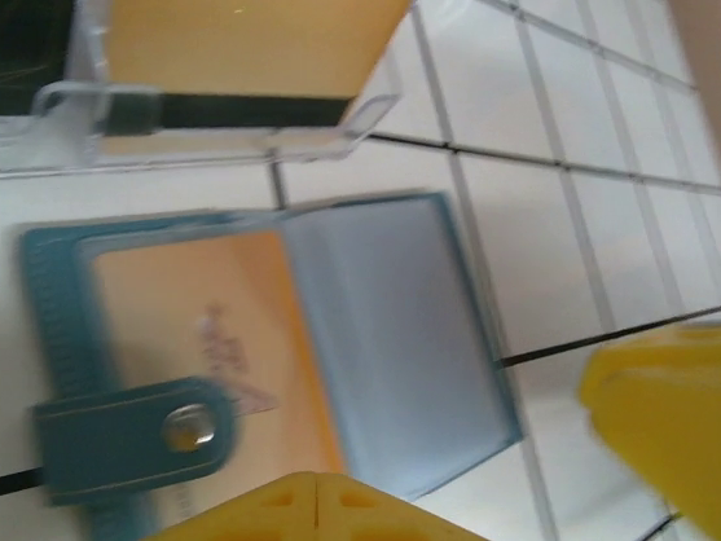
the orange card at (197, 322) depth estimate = 13.5 cm
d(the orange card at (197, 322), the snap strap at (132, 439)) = 3.9 cm
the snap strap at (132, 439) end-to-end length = 4.1 cm
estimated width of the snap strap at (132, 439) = 2.0 cm
